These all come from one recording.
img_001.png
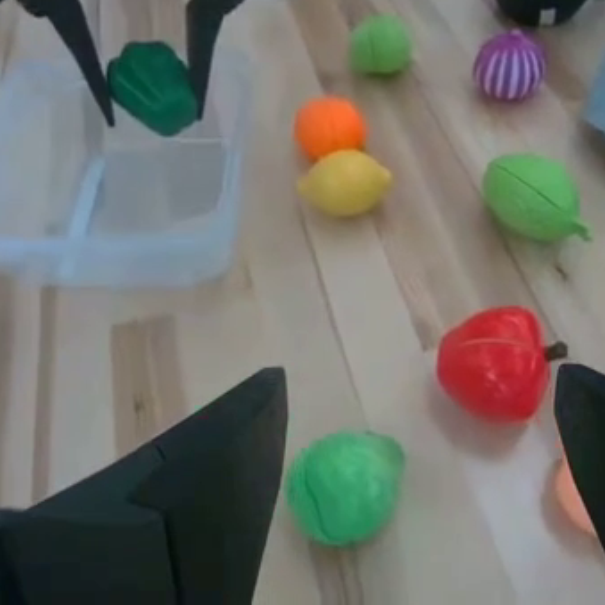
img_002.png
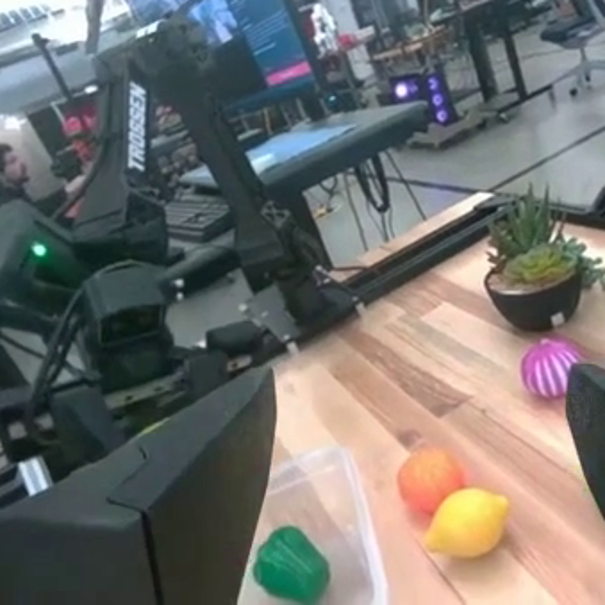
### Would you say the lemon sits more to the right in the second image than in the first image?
yes

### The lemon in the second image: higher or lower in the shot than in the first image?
lower

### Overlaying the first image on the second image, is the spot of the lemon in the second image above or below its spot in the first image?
below

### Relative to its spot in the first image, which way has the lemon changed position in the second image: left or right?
right

